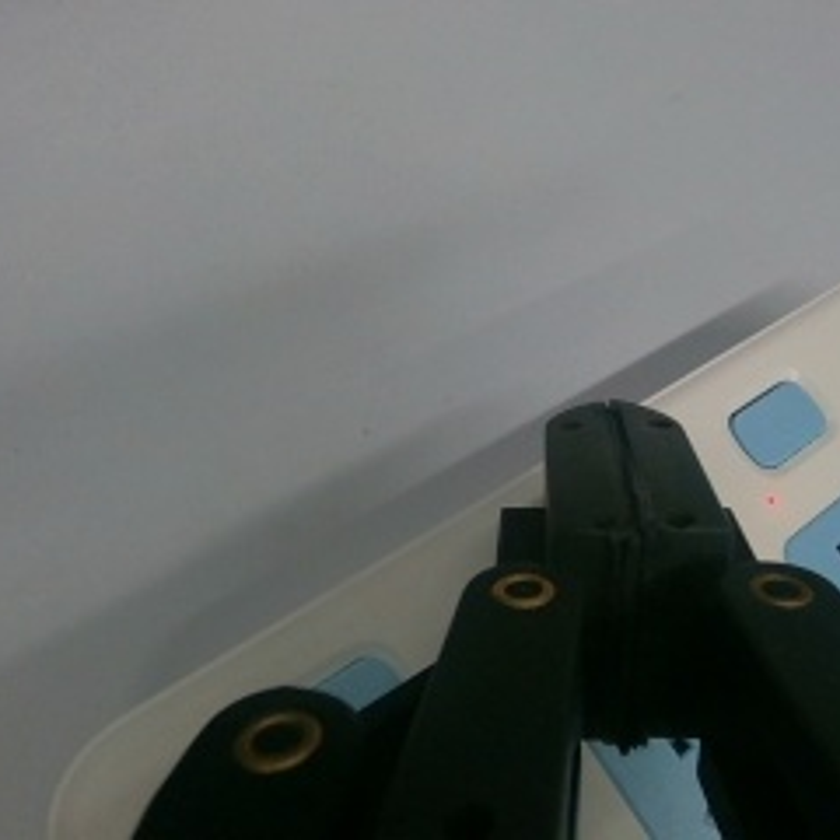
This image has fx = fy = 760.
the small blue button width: 1.2 centimeters
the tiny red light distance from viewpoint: 12.2 centimeters
